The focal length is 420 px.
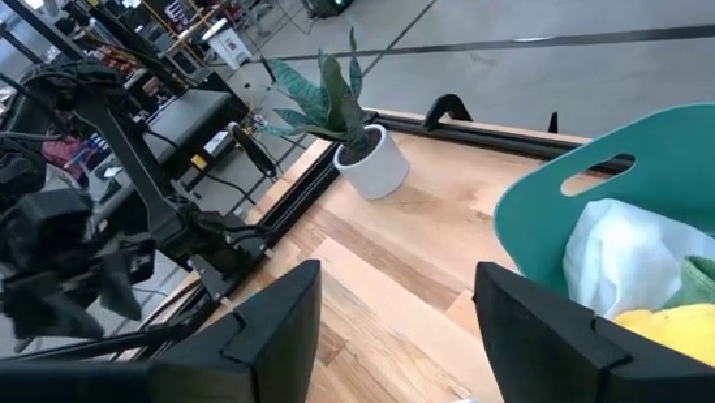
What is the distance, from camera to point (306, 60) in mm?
4637

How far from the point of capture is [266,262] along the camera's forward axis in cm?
72.9

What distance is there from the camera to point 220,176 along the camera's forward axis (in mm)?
3471

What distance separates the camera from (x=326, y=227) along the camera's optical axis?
69.8 centimetres

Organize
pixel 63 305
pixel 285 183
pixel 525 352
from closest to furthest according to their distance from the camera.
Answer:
1. pixel 525 352
2. pixel 63 305
3. pixel 285 183

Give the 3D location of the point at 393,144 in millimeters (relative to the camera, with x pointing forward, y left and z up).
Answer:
(653, -56, 88)

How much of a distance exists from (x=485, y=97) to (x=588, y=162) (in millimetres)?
2090

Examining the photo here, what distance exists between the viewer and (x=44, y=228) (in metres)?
0.379

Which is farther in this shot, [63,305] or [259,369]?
[63,305]

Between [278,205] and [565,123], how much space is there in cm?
150.8

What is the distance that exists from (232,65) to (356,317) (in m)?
5.802

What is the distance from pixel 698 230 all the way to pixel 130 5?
5.886 m

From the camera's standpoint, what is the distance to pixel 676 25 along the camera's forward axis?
6.051ft

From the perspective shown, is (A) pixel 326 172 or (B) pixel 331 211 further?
(A) pixel 326 172

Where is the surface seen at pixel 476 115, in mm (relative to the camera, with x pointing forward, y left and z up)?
(2240, -626, 453)

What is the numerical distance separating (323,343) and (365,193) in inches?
9.54

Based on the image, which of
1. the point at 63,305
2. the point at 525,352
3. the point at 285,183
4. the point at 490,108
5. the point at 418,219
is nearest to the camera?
the point at 525,352

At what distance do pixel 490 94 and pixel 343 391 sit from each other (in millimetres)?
2118

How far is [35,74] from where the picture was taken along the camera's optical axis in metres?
0.548

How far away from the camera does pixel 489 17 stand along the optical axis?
9.529ft

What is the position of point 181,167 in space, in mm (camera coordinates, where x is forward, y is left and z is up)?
(1088, 451, 87)

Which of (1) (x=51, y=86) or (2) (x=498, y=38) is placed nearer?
(1) (x=51, y=86)

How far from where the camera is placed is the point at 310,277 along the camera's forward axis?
93 mm
